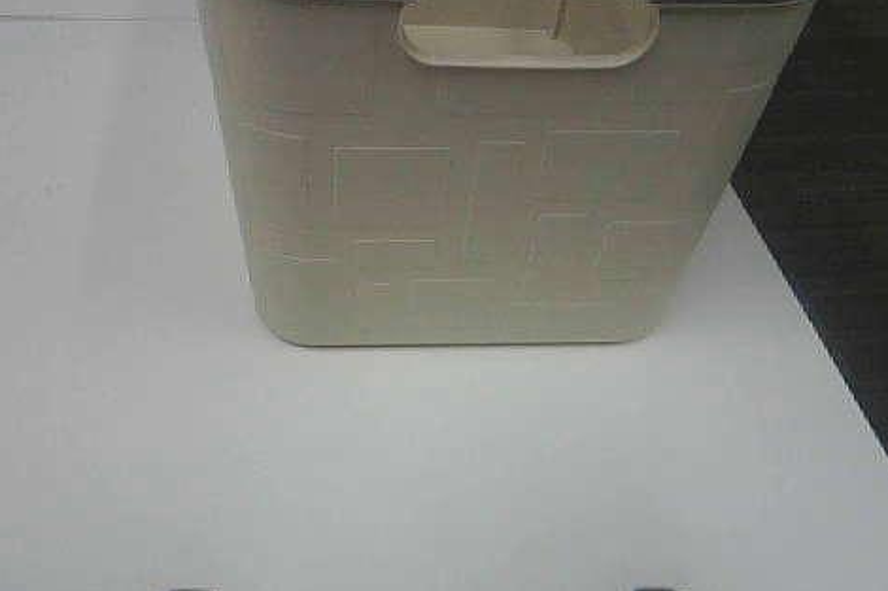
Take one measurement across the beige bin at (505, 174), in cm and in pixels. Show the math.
Actual size ≈ 18.9 cm
Edges: (229, 170), (732, 170)
Apparent size = 732 − 229 = 503 px
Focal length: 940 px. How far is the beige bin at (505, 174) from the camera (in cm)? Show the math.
Distance from the camera = focal length × actual size ÷ apparent size = 940 × 18.9 ÷ 503 = 35.3 cm
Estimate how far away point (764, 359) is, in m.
0.45
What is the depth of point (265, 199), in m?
0.36
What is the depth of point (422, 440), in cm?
40.1
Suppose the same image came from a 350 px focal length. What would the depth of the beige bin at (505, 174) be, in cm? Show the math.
Distance from the camera = focal length × actual size ÷ apparent size = 350 × 18.9 ÷ 503 = 13.2 cm
